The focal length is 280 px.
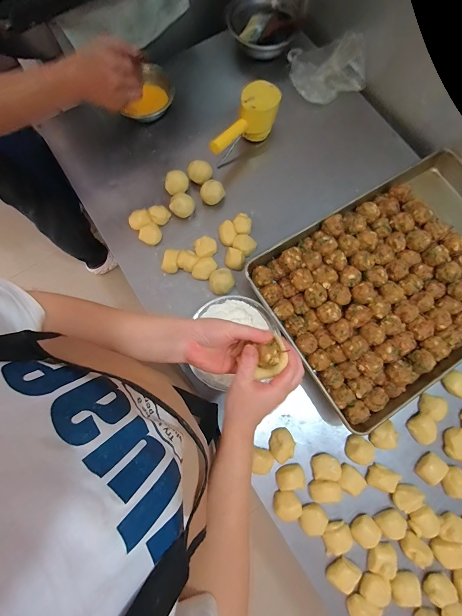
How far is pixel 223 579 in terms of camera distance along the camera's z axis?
0.318m

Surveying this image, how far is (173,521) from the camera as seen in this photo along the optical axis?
0.746 ft

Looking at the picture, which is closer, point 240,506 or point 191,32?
point 240,506

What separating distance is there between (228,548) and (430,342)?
0.502 metres

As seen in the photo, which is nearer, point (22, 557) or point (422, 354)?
point (22, 557)

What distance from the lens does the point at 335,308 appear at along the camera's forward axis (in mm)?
546

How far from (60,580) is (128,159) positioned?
804mm

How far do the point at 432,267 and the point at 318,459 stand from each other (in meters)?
0.459

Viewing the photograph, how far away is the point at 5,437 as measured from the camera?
7.04 inches

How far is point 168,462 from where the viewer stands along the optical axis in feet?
0.833

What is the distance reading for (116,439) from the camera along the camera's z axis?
23.8 cm

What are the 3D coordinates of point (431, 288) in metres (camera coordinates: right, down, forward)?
(0.417, -0.041, 0.581)

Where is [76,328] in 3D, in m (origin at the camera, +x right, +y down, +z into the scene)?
(-0.186, 0.024, 0.336)

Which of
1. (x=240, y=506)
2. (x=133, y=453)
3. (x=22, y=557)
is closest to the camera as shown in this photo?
(x=22, y=557)

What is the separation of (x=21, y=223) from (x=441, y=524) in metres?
2.184

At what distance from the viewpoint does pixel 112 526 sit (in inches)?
7.40

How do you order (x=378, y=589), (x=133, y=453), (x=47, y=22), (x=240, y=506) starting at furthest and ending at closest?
(x=47, y=22)
(x=378, y=589)
(x=240, y=506)
(x=133, y=453)

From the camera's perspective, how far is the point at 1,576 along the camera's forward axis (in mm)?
141

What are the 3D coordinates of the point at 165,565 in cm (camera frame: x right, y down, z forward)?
(-4.8, 18.9, 20.4)

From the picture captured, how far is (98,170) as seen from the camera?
2.365 ft

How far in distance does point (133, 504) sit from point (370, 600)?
0.578m

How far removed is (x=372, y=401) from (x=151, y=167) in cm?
75.2
